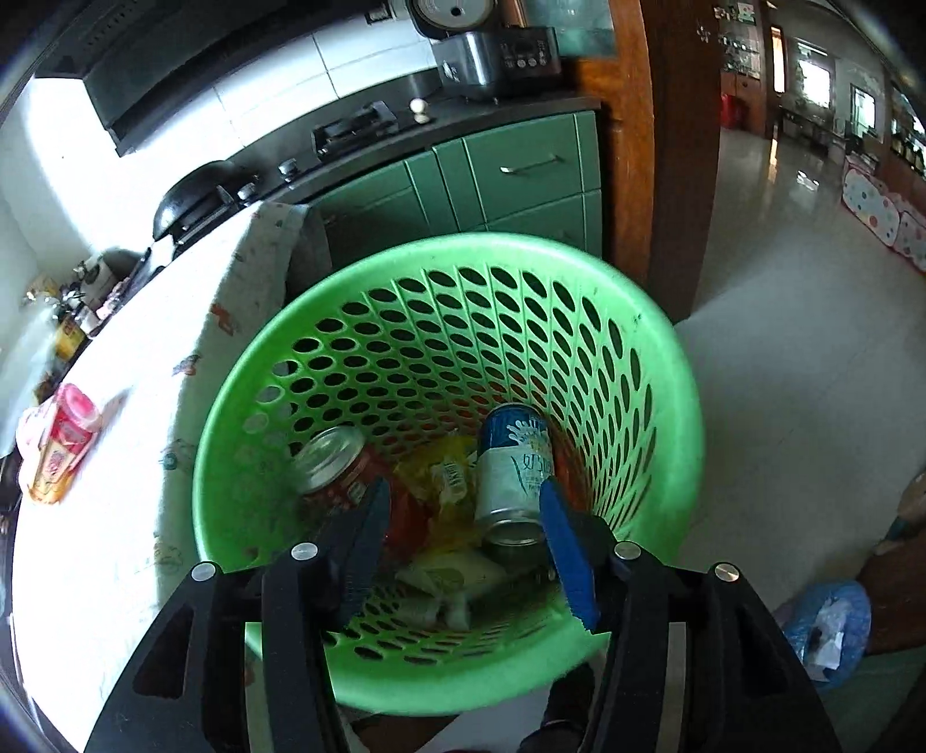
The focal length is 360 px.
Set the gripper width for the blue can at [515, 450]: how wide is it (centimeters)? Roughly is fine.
About 6 centimeters.
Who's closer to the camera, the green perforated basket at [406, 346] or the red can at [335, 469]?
The red can.
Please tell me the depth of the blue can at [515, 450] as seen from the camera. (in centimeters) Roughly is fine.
About 27 centimeters.
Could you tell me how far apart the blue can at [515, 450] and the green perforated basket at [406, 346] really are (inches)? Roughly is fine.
About 5 inches.
